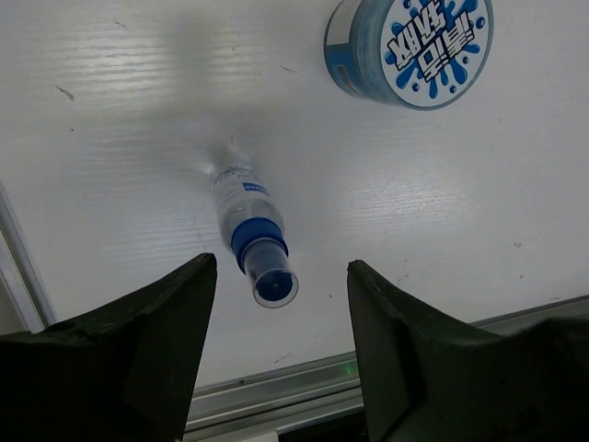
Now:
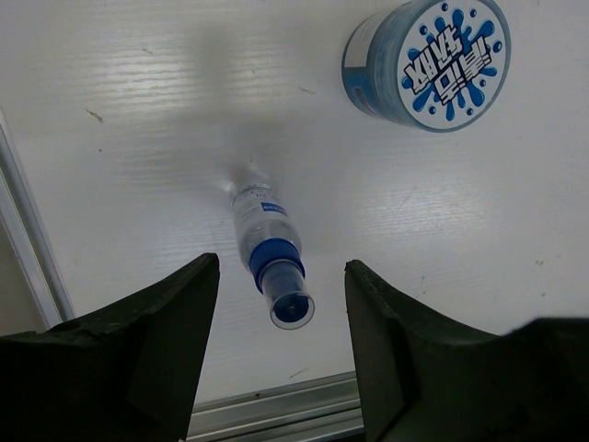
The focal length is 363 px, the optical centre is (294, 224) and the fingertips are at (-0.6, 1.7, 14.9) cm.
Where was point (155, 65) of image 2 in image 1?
[130, 40]
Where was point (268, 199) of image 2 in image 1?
[249, 179]
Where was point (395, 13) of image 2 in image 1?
out of view
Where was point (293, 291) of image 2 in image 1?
[276, 268]
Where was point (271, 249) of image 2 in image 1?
[252, 228]
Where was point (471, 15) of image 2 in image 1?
out of view
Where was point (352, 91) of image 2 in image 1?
[335, 70]
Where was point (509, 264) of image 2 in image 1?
[488, 247]
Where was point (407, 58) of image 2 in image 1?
[390, 32]
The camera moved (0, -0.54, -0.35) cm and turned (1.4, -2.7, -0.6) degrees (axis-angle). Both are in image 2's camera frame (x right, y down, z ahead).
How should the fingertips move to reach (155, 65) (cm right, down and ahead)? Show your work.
In image 1: (130, 40)
Lens distortion: small
With the camera's turn undone = (130, 40) rotated by (-1.4, 2.7, 0.6) degrees = (154, 53)
Parallax in y = 53 − 65 = -12 px
Pixels from centre = 53 − 224 = -171 px
Depth = (focal length × move down − pixels from centre × move ahead) ÷ parallax = (363 × (-0.54) − (-171) × (-0.35)) ÷ (-12) = (-196.02 − 59.85) ÷ (-12) = -255.87 ÷ (-12) = 21.3 cm
Right of the camera = (x − centre x) × depth ÷ focal length = (155 − 294) × 21.3 ÷ 363 = -8.2 cm
Down from the camera = (y − centre y) × depth ÷ focal length = (65 − 224) × 21.3 ÷ 363 = -9.3 cm
Offset = (right, down, depth) − fingertips = (-8.2, -9.3, 21.3) − (-0.6, 1.7, 14.9) = (-7.6, -11.0, 6.4) cm
Between the fingers? no
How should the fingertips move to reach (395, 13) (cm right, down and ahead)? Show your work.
In image 1: out of view, so can't triangulate
Depth by eye ≈ 17.5 cm
Right of the camera = (x − centre x) × depth ÷ focal length = (395 − 294) × 17.5 ÷ 363 = 4.9 cm
Down from the camera = (y − centre y) × depth ÷ focal length = (13 − 224) × 17.5 ÷ 363 = -10.2 cm
Offset = (right, down, depth) − fingertips = (4.9, -10.2, 17.5) − (-0.6, 1.7, 14.9) = (5.5, -11.9, 2.6) cm
Between the fingers? no
